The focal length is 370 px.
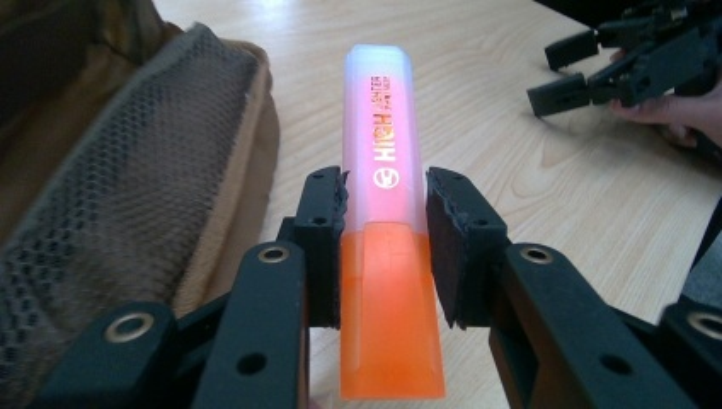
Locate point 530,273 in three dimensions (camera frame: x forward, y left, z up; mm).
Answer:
(69, -32, -13)

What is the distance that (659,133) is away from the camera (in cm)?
31.1

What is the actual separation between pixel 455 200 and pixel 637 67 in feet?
0.750

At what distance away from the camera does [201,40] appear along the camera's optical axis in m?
0.200

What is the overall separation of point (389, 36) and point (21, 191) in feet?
0.970

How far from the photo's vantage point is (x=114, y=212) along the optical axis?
126 mm

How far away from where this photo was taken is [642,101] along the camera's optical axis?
0.239m

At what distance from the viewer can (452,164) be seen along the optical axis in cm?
24.4

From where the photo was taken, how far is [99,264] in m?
0.114

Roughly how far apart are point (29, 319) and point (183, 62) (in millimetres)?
136

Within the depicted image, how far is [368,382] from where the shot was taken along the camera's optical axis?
7.6 cm

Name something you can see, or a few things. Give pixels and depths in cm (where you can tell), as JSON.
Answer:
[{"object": "highlighter", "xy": [387, 224], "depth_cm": 9.2}, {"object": "mesh pocket", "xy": [128, 195]}]

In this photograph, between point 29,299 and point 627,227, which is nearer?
point 29,299

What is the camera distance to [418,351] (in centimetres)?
7.9

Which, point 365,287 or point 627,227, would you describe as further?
point 627,227

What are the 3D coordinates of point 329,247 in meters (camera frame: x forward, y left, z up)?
(0.079, 0.007, -0.009)

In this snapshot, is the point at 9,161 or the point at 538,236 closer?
the point at 9,161

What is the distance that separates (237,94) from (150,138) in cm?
5.2
